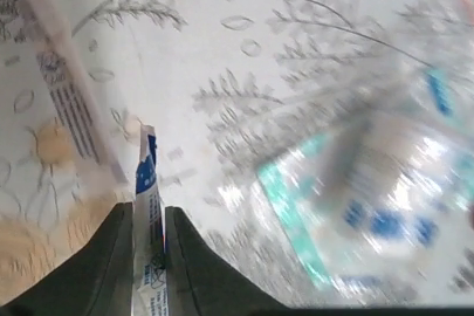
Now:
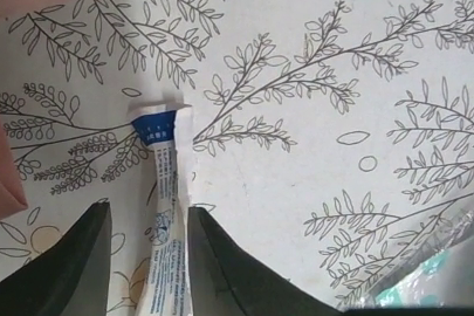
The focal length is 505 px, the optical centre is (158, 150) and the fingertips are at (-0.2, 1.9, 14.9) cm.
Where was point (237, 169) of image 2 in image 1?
[133, 42]
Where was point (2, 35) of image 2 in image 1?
out of view
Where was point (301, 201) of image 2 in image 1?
[191, 77]
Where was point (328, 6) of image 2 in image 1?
out of view
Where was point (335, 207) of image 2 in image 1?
[222, 86]
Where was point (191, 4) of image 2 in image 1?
out of view
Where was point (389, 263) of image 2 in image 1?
[272, 144]
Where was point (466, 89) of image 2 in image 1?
out of view
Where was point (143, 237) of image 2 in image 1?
[50, 95]
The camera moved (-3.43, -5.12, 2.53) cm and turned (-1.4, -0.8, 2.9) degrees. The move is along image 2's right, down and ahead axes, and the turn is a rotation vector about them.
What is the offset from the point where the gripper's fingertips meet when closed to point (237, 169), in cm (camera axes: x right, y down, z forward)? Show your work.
In image 1: (133, 42)
Lens distortion: small
Without the rotation = (133, 42) rotated by (1.4, 0.8, -2.9) degrees = (134, 30)
Shift in y = 30 - 169 = -139 px
Pixels from centre = 30 - 150 = -120 px
Depth = (focal length * move down - pixels from centre * move ahead) / shift = (505 * (-5.12) - (-120) * 2.53) / (-139) = (-2585.6 - (-303.6)) / (-139) = -2282 / (-139) = 16.4 cm
Right of the camera = (x - centre x) * depth / focal length = (237 - 158) * 16.4 / 505 = 2.6 cm
Down from the camera = (y - centre y) * depth / focal length = (169 - 150) * 16.4 / 505 = 0.6 cm
Offset = (right, down, depth) - fingertips = (2.6, 0.6, 16.4) - (-0.2, 1.9, 14.9) = (2.8, -1.3, 1.5) cm
Is that point where the fingertips would close? no
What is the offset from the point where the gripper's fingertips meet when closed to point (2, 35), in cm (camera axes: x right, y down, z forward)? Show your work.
In image 1: out of view, so can't triangulate
Estimated depth: about 14.3 cm
Right of the camera = (x - centre x) * depth / focal length = (2 - 158) * 14.3 / 505 = -4.4 cm
Down from the camera = (y - centre y) * depth / focal length = (35 - 150) * 14.3 / 505 = -3.3 cm
Offset = (right, down, depth) - fingertips = (-4.4, -3.3, 14.3) - (-0.2, 1.9, 14.9) = (-4.2, -5.2, -0.6) cm
Is that point where the fingertips would close? no
